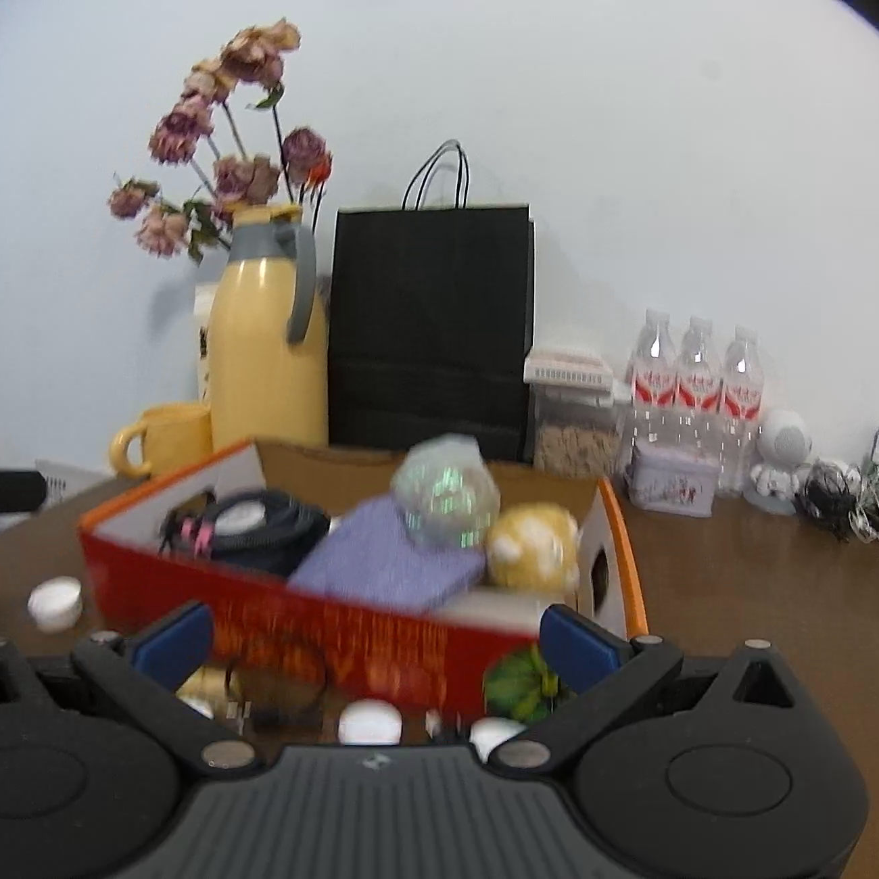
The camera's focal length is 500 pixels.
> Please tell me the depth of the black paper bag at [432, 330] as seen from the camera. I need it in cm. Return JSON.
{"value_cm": 58.2}
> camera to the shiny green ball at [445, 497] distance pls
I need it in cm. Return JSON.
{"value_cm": 29.1}
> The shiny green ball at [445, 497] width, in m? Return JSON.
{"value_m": 0.060}
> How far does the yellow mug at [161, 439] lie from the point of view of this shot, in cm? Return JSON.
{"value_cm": 55.3}
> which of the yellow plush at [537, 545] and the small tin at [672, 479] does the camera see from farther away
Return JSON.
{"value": "small tin"}
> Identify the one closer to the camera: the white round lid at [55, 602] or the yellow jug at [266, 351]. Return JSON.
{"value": "white round lid"}
